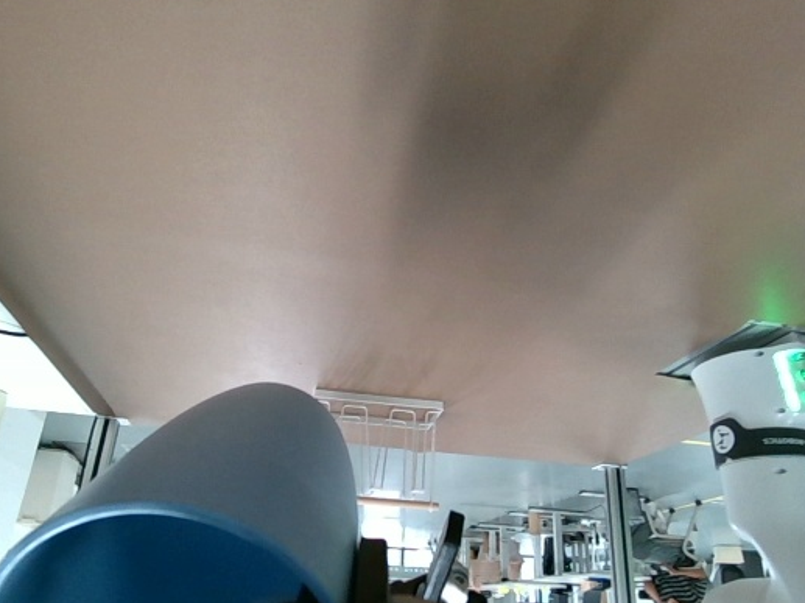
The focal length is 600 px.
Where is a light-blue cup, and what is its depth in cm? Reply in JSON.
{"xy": [228, 514], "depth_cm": 12.0}
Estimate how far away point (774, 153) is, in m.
0.48
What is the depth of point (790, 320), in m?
0.74
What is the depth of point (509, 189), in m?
0.53
